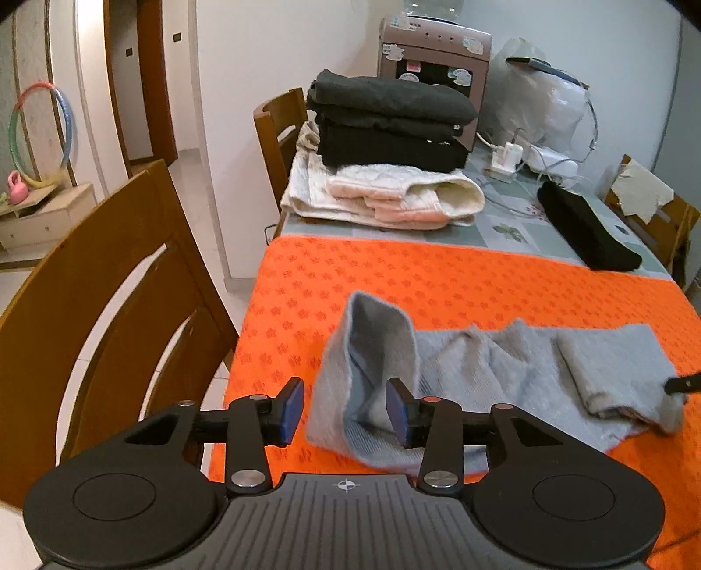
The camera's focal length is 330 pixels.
Question: Of the brown wooden chair near 106,295 and point 214,149, which lies nearer to the camera?
[A] point 214,149
[B] the brown wooden chair near 106,295
Answer: B

Question: What's the depth of point 123,388 in this frame?
[A] 95.7 centimetres
[B] 29.6 centimetres
[C] 53.2 centimetres
[D] 172.1 centimetres
Answer: B

Question: Which one's further back, point 441,356 or point 483,309?
[A] point 483,309
[B] point 441,356
Answer: A

Question: What's the range from the camera to point 138,259?
[A] 33.5 centimetres
[B] 65.3 centimetres
Answer: A

Question: Compute the norm of the vector from point 483,309 to the brown wooden chair near 106,295.
[A] 81.7 centimetres
[B] 41.6 centimetres
Answer: B

